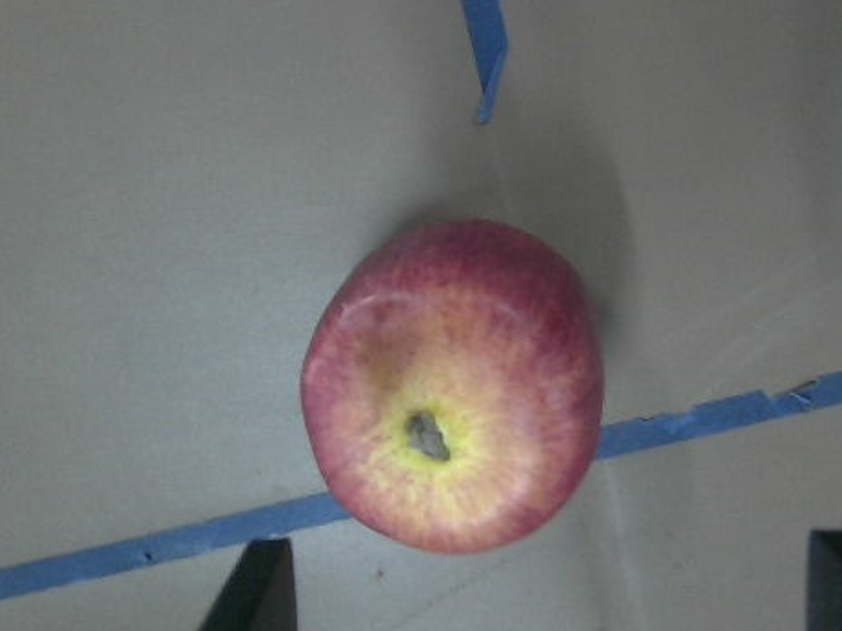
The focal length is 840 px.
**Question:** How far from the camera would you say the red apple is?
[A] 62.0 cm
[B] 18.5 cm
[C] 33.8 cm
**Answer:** B

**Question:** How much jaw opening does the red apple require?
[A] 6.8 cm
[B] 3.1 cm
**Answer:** A

